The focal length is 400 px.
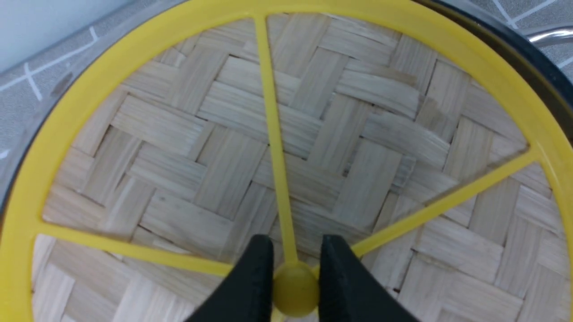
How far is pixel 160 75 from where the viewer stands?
14.0 centimetres

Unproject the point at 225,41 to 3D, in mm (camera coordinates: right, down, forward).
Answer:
(-22, -43, 138)

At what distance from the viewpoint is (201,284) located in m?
0.120

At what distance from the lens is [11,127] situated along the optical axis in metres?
0.239

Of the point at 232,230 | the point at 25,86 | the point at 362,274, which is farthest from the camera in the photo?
the point at 25,86

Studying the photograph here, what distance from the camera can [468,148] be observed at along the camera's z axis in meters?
0.134

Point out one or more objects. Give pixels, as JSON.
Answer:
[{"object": "lid", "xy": [275, 134]}]

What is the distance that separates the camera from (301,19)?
14.0cm

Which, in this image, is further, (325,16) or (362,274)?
(325,16)

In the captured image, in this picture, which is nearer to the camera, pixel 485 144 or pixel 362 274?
pixel 362 274

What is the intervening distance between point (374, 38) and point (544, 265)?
0.092 metres

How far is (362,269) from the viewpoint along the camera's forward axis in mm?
94

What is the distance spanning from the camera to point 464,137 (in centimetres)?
13.5

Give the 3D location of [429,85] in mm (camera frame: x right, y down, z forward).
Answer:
(48, -27, 137)

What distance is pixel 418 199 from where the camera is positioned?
129 millimetres
